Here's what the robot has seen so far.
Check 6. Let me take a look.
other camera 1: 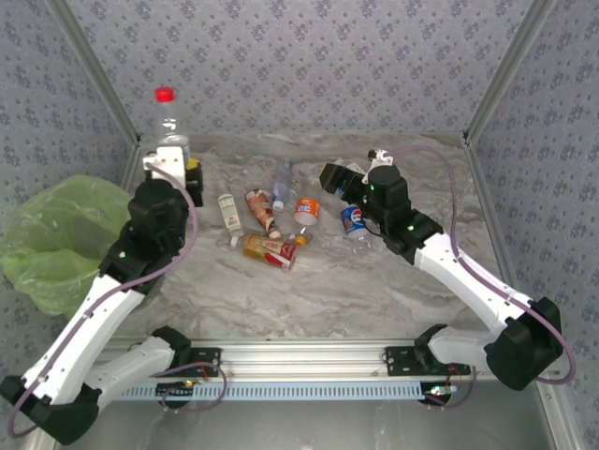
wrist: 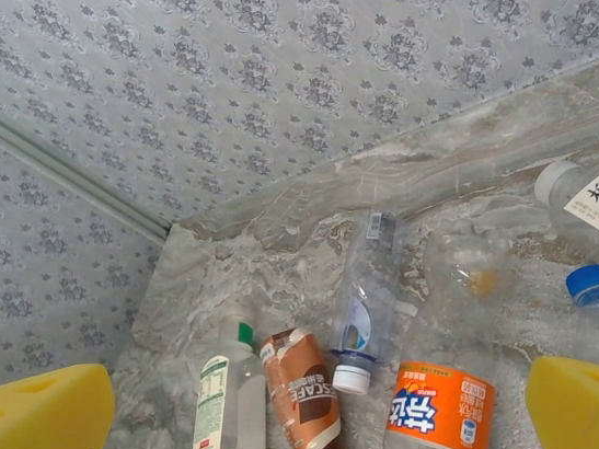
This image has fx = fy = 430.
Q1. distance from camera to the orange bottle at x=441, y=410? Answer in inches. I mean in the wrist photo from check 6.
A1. approximately 11.0 inches

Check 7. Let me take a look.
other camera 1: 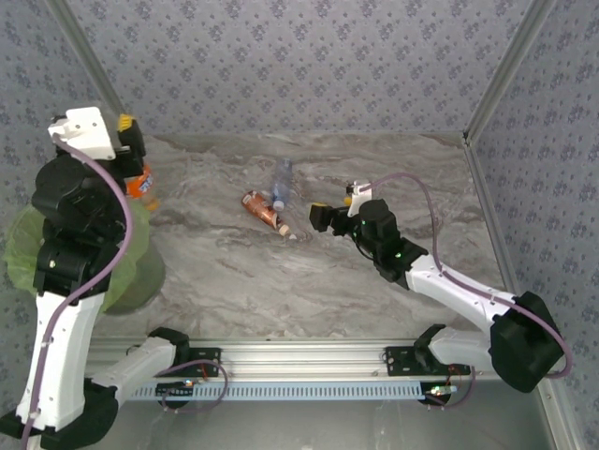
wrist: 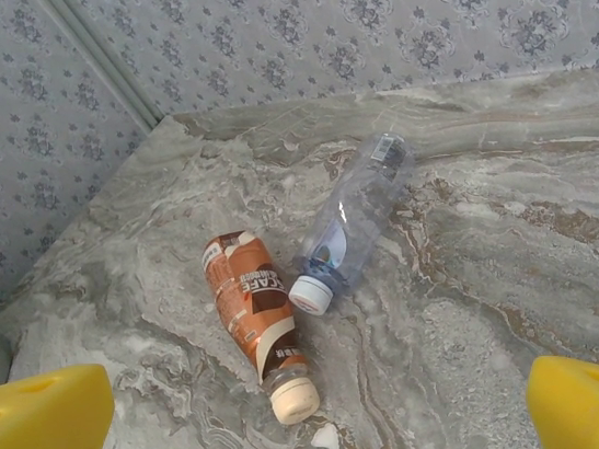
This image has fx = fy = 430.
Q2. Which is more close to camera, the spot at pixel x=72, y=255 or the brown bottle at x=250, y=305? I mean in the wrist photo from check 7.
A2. the brown bottle at x=250, y=305

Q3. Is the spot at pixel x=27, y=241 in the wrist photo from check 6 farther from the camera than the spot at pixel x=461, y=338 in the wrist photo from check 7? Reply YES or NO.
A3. YES

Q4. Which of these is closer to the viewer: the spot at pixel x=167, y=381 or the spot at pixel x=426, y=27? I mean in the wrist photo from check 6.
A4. the spot at pixel x=426, y=27

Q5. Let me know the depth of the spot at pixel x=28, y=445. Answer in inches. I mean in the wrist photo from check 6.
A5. approximately 2.8 inches

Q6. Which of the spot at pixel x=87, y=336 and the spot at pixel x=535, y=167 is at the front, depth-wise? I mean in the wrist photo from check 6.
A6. the spot at pixel x=535, y=167

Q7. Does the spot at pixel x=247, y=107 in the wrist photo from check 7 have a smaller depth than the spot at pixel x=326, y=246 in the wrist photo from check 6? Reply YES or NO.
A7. NO

